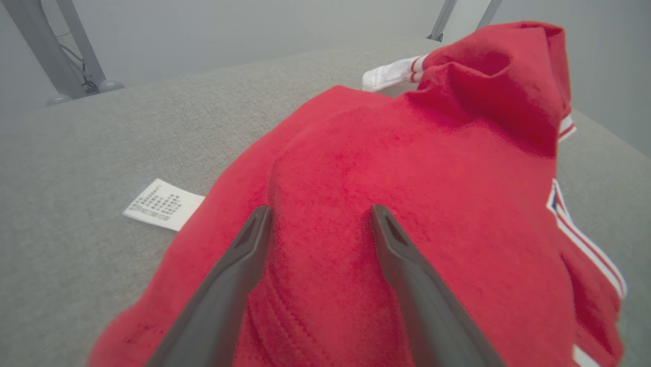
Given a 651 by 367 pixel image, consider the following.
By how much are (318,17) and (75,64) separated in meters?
0.499

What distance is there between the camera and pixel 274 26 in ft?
1.851

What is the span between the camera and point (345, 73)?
11.06 inches

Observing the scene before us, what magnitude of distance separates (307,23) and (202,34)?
254 mm

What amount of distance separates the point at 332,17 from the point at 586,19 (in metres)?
0.660

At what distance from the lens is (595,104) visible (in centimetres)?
67.1

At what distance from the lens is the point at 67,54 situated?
0.372 m

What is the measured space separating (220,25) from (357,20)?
0.382 metres

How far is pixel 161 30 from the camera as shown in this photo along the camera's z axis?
17.10 inches

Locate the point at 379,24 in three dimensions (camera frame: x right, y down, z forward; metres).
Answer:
(0.162, -0.475, 0.760)

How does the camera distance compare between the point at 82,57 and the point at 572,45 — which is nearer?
the point at 82,57

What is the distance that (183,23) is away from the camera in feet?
1.472

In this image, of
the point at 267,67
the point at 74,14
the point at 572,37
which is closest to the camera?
the point at 267,67

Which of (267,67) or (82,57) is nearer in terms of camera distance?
(267,67)

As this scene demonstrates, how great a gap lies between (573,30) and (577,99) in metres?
0.185

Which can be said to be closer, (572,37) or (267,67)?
(267,67)

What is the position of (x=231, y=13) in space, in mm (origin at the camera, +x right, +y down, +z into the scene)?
(-183, -330, 489)

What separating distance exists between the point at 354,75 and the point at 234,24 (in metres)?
0.371

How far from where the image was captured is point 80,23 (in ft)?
1.176

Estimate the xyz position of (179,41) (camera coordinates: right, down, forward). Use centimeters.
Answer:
(-27.1, -26.4, 46.4)

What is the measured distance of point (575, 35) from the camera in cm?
64.5

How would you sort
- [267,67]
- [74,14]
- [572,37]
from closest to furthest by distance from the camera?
[267,67]
[74,14]
[572,37]

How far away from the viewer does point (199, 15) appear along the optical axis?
45.6 cm
